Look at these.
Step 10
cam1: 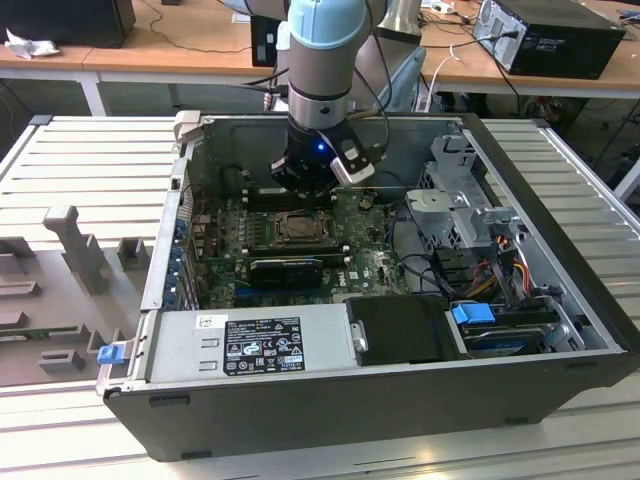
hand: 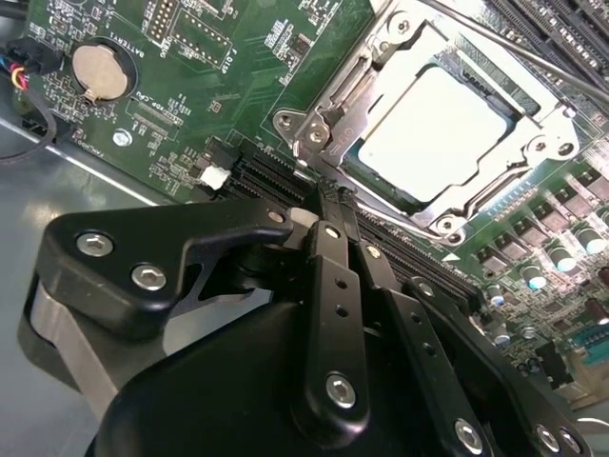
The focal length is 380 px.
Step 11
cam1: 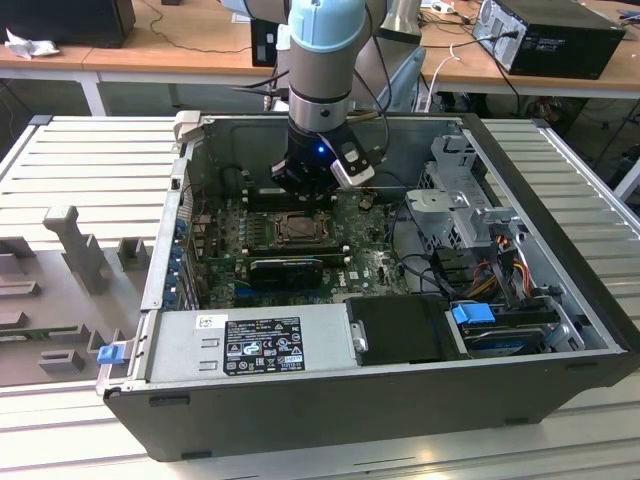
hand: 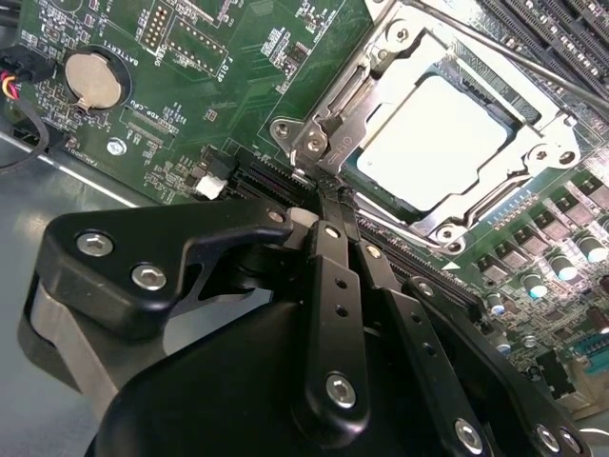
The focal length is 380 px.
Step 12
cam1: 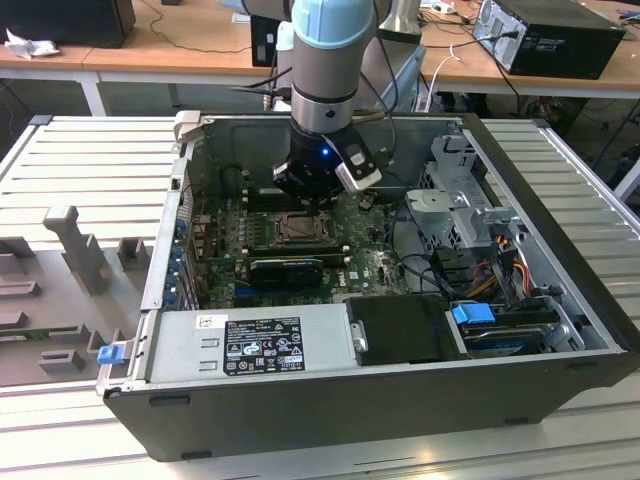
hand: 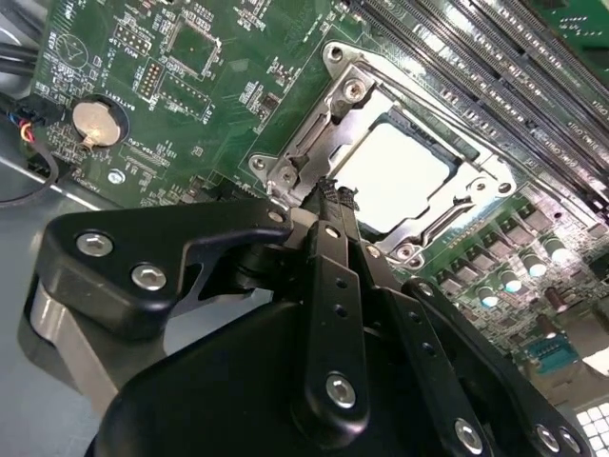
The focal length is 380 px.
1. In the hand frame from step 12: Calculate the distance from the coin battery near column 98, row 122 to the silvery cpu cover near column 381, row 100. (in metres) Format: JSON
{"result_m": 0.116}
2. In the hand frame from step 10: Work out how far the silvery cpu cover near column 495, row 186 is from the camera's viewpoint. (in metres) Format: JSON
{"result_m": 0.151}
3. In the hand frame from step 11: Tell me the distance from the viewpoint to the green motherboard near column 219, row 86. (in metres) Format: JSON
{"result_m": 0.137}
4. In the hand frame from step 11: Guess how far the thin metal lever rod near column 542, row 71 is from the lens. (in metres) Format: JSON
{"result_m": 0.125}
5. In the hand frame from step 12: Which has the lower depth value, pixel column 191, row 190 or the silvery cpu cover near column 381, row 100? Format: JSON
{"result": "silvery cpu cover near column 381, row 100"}
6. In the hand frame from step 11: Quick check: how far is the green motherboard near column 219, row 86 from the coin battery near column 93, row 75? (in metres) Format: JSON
{"result_m": 0.044}
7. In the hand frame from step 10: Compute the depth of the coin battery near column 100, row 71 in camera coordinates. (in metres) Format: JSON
{"result_m": 0.136}
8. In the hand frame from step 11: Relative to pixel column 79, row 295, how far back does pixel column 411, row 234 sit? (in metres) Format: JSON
{"result_m": 0.100}
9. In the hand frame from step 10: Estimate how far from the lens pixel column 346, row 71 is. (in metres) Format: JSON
{"result_m": 0.130}
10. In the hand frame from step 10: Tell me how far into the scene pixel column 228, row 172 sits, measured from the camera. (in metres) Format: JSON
{"result_m": 0.146}
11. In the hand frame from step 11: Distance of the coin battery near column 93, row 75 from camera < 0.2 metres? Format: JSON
{"result": true}
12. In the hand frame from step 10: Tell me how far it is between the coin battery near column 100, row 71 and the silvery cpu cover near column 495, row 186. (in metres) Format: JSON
{"result_m": 0.157}
